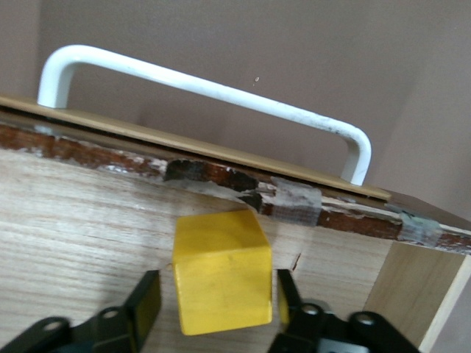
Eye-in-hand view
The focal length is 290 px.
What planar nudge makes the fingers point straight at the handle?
Left by 6.5 centimetres, then up by 11.2 centimetres.

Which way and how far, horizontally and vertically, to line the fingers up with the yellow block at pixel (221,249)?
Right by 0.3 centimetres, then up by 2.9 centimetres.

